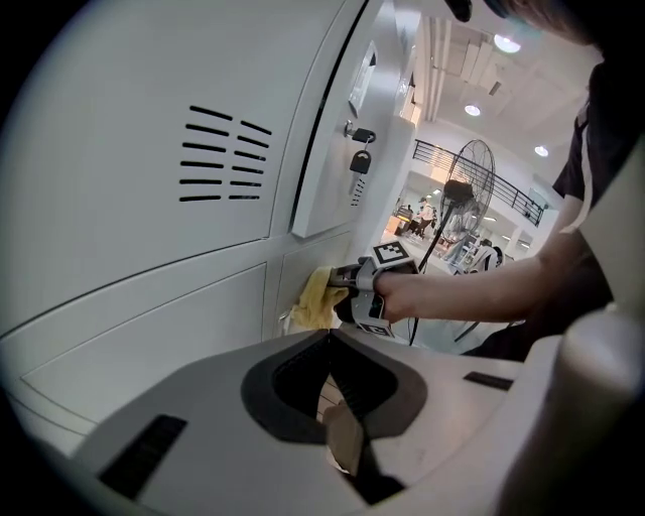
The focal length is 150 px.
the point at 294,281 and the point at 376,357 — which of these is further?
the point at 294,281

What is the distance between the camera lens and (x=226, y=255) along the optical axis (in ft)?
0.398

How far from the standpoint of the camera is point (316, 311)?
288mm

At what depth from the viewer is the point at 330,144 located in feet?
0.454

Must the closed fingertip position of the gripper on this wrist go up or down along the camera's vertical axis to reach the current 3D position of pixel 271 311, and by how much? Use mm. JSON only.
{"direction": "down", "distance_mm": 39}

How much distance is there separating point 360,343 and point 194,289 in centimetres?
13.4

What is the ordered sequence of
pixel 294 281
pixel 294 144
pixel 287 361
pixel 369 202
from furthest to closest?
pixel 369 202
pixel 294 281
pixel 294 144
pixel 287 361

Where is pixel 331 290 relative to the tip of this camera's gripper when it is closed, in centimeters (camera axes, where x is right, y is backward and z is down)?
(0.3, -19.1, 1.5)

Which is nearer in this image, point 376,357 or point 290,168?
point 376,357

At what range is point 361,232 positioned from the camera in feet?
1.551

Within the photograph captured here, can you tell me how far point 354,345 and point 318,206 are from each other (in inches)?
6.07

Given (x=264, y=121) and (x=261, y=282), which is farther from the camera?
(x=261, y=282)

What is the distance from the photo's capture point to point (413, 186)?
4441mm

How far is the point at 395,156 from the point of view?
36.3cm

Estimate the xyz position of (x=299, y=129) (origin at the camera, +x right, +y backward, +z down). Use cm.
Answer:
(-2.5, -12.2, -12.4)

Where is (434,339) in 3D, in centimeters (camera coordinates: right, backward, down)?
(93.0, -103.8, 70.4)

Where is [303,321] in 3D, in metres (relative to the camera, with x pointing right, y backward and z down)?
(-0.044, -0.291, 0.132)

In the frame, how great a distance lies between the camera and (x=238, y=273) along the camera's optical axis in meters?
0.142

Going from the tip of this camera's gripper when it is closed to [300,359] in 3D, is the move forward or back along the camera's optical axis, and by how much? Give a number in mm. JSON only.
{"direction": "back", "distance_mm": 40}

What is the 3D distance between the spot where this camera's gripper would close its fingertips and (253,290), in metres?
0.116

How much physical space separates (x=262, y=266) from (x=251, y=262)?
0.066 feet

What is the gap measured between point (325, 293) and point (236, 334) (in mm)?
175

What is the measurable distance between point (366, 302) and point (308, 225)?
5.88 inches

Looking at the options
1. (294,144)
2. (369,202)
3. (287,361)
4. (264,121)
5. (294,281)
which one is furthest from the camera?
(369,202)

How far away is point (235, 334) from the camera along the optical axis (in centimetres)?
17.3

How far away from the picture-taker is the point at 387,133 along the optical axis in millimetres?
327

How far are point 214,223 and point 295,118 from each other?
118mm
